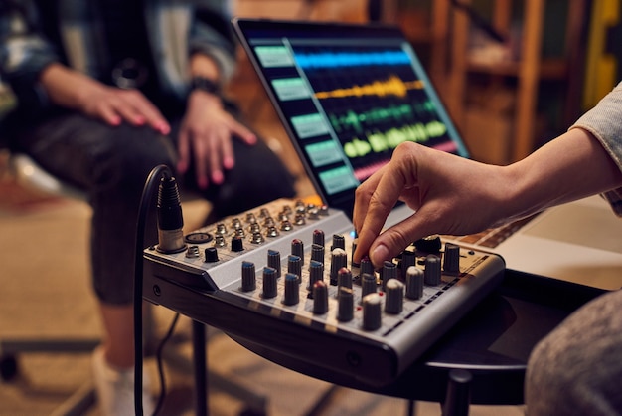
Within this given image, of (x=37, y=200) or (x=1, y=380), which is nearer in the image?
(x=1, y=380)

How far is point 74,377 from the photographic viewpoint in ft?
4.45

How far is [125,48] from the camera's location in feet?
3.94

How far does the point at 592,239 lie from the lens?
2.21 feet

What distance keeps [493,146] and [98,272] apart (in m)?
2.11

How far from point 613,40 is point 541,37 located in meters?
0.32

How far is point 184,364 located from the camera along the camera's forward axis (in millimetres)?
1267

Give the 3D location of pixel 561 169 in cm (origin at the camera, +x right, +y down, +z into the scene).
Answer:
(23, -3, 53)

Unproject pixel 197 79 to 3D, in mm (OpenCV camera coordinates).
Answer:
(-228, -258, 1181)

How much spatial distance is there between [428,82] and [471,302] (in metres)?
0.55

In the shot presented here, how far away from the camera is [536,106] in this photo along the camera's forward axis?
268cm

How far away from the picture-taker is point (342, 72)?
2.68 feet

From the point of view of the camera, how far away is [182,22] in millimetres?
1209

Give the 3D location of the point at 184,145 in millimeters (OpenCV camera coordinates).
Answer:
(-223, -110, 1038)

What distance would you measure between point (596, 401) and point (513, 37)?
2.56 metres

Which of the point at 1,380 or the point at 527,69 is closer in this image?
the point at 1,380

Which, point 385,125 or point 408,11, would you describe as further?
point 408,11

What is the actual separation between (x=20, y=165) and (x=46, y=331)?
2.29ft

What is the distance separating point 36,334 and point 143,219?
1.17 meters

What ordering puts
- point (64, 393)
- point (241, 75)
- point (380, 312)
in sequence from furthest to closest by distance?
point (241, 75)
point (64, 393)
point (380, 312)

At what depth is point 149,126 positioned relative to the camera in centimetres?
99

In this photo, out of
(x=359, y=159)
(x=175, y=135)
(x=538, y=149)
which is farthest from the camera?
(x=175, y=135)

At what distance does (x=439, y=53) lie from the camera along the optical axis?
296cm
